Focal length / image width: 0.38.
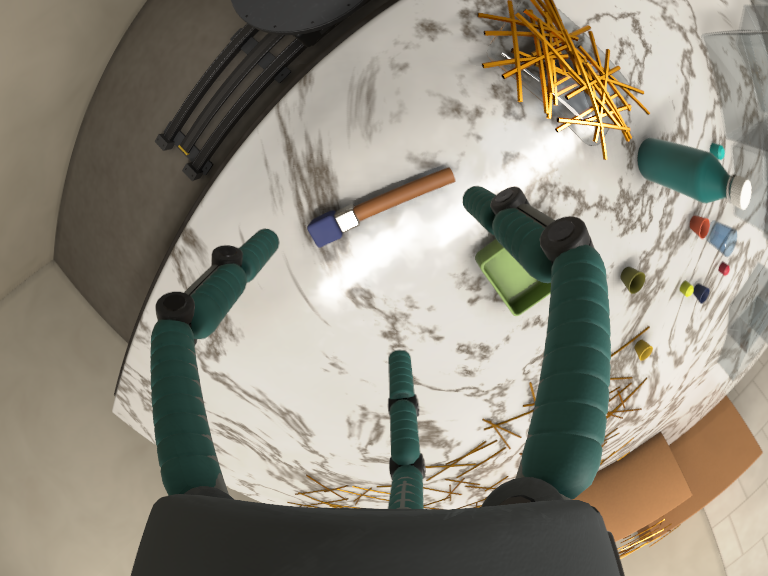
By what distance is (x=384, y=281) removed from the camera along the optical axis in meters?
0.328

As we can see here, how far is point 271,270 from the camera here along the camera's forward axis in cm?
32.1

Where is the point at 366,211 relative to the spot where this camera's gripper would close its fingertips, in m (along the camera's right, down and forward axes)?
(-0.014, -0.064, 0.100)

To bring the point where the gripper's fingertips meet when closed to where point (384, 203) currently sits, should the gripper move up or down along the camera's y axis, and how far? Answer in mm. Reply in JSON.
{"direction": "up", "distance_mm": 71}

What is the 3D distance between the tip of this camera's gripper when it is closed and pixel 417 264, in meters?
0.155

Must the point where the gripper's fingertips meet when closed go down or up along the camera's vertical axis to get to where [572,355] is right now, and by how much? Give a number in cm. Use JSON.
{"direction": "down", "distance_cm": 2.1}

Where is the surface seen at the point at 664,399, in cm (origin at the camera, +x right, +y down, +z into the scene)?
(79.7, 31.7, 51.0)

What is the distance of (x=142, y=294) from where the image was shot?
1254mm

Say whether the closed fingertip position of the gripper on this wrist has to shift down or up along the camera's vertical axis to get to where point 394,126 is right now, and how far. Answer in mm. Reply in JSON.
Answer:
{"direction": "up", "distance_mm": 143}

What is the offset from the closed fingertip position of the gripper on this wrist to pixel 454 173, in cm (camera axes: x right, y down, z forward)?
(7.1, -10.4, 9.8)

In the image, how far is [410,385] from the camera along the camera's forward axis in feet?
0.569

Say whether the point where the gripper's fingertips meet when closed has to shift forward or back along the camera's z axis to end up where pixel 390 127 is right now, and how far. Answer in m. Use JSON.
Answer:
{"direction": "forward", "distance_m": 0.077}

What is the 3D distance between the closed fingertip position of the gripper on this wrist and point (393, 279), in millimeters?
160

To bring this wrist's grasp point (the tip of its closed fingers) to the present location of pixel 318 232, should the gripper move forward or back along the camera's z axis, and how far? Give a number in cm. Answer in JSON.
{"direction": "forward", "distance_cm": 10.3}

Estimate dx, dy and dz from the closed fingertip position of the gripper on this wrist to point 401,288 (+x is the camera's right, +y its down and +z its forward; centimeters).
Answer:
(2.2, 0.8, 16.5)

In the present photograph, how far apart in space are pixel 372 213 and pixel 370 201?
12mm

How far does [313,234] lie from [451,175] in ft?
0.464

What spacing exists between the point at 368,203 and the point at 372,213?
0.034 feet

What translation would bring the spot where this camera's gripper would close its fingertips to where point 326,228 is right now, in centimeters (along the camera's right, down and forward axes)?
(-5.2, -4.9, 10.2)

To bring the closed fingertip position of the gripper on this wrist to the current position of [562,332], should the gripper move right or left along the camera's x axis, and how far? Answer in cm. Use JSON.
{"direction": "right", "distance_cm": 3.9}
